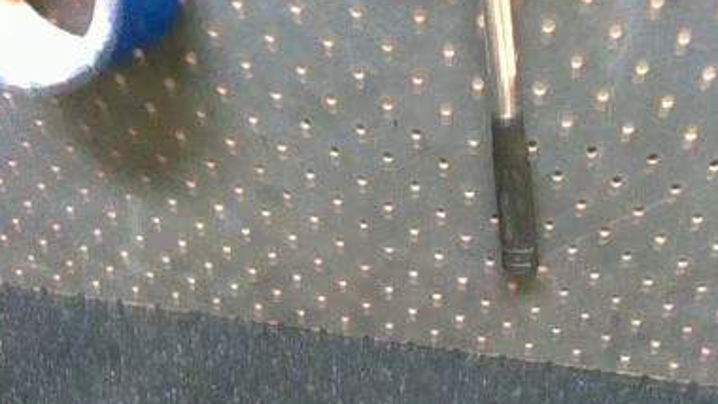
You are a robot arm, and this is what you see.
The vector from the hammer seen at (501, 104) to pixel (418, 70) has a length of 3.7 centimetres.
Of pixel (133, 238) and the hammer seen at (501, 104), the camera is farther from pixel (133, 238).
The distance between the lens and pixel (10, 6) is 28.5 centimetres.
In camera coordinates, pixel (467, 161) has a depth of 27.5 centimetres.
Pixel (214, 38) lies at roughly 28.1 centimetres from the camera.
